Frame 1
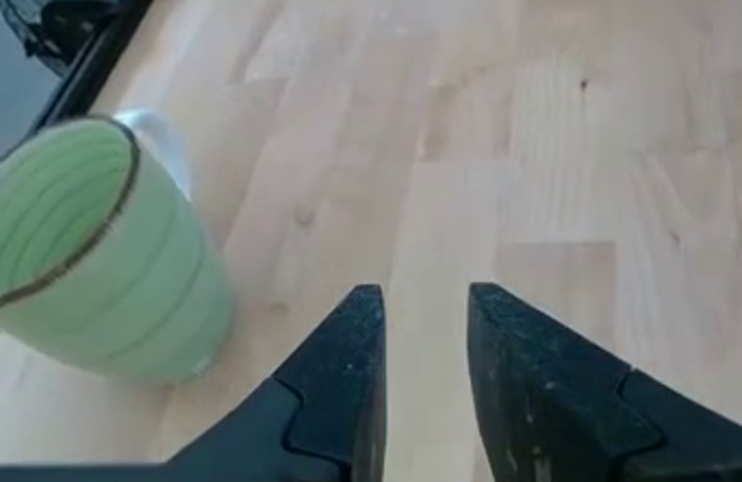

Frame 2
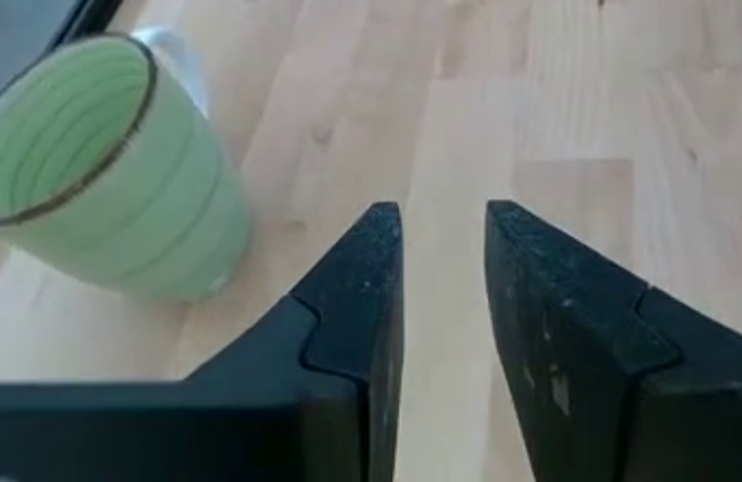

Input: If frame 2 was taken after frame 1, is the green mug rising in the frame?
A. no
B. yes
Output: B.
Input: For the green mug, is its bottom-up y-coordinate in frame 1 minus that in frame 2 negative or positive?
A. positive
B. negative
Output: B.
